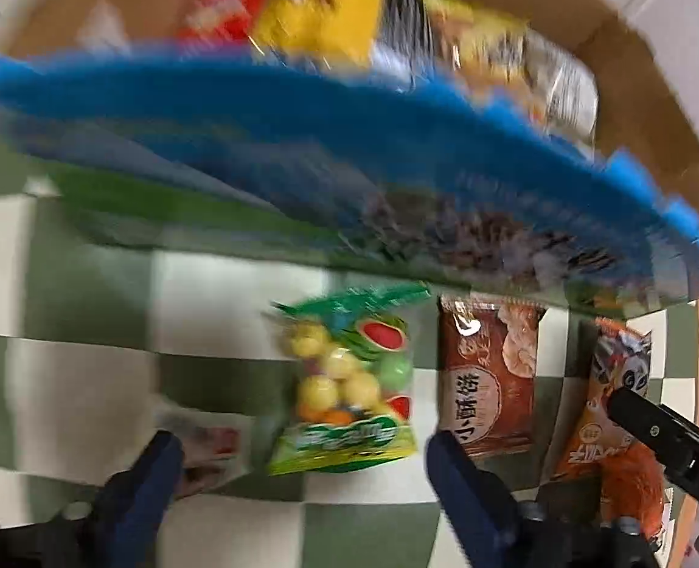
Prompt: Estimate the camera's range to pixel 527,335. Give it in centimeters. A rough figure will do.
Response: From the lens, pixel 527,335 is about 19 cm away.

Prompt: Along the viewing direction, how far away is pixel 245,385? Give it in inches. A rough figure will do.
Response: The distance between the lens and pixel 245,385 is 6 in.

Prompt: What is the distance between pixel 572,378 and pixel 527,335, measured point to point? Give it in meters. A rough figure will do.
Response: The segment joining pixel 572,378 and pixel 527,335 has a length of 0.06 m.

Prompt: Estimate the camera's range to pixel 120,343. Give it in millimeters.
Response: From where the picture was taken, pixel 120,343 is about 150 mm away.

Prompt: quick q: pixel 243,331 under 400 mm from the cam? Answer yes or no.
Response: yes

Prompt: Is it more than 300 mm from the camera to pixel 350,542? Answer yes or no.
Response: no

